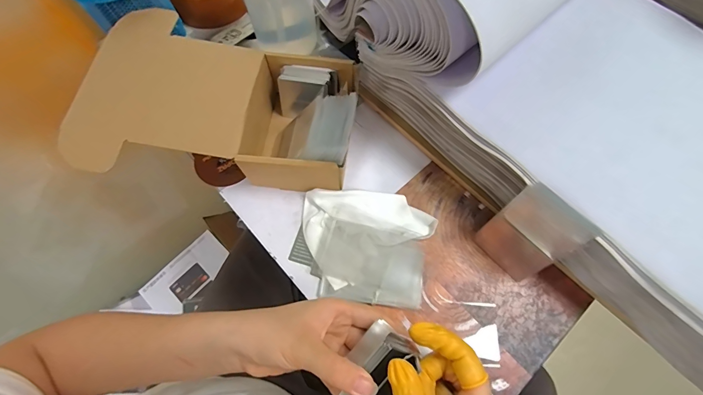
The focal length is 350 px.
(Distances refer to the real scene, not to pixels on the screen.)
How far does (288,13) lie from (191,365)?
369 millimetres

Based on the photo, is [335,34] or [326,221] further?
[335,34]

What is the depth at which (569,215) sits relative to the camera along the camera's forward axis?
0.873ft

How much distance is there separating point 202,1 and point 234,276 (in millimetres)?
425

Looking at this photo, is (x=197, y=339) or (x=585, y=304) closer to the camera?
(x=197, y=339)

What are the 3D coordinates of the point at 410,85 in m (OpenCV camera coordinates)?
(0.055, -0.105, 0.325)

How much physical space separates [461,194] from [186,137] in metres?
0.27

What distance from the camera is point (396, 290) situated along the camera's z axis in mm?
318

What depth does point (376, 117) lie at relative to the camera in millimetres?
396

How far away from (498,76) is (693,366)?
27.7cm

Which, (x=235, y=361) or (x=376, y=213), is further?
(x=376, y=213)

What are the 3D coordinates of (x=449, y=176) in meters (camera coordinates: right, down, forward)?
(0.104, -0.022, 0.368)

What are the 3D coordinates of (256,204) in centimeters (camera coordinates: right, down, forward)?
(-9.8, 0.8, 35.7)

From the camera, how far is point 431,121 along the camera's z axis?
33.4cm

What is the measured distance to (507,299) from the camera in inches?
12.66

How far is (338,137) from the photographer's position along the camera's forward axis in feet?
0.93

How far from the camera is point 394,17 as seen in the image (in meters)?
0.29

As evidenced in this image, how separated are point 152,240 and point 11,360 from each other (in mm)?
645

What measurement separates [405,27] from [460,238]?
0.654 ft

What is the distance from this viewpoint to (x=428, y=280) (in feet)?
1.08

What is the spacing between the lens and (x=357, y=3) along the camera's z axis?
31.8 cm

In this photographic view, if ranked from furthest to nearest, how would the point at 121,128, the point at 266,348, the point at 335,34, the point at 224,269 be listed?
the point at 224,269 > the point at 335,34 > the point at 121,128 > the point at 266,348

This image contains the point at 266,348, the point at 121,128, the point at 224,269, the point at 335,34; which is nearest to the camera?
the point at 266,348
